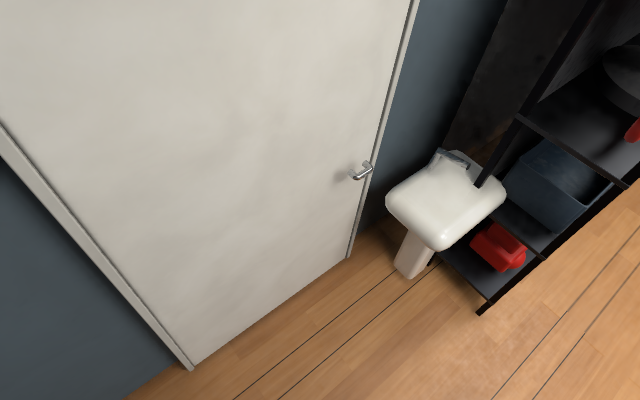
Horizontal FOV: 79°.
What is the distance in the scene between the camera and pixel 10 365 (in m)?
1.216

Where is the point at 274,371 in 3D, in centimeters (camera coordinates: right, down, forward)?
(-24.2, 91.2, 205.5)

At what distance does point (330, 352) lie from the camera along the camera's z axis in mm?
2133

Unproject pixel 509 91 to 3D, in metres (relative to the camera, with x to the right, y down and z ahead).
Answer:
(1.294, -0.741, 2.639)

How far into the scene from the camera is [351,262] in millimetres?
2469

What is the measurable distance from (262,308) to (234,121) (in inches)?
53.58

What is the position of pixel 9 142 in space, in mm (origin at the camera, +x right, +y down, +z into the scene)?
(-548, -101, 682)

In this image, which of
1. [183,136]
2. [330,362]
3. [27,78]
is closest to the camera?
[27,78]

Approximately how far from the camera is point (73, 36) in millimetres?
645

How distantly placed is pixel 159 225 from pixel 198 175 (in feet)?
0.622

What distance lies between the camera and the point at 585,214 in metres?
1.467

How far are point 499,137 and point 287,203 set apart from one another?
246.3cm

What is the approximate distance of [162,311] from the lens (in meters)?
1.440

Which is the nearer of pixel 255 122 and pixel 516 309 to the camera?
pixel 255 122

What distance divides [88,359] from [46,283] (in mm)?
563

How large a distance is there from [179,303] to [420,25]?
1.382 m

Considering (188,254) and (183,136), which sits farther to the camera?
(188,254)

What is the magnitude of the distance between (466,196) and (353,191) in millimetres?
524

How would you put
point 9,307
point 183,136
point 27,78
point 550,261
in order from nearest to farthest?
point 27,78
point 183,136
point 9,307
point 550,261

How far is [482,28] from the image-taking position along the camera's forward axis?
175.8cm

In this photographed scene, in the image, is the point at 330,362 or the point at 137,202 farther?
the point at 330,362

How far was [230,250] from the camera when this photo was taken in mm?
1463

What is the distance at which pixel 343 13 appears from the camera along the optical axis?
101.3cm
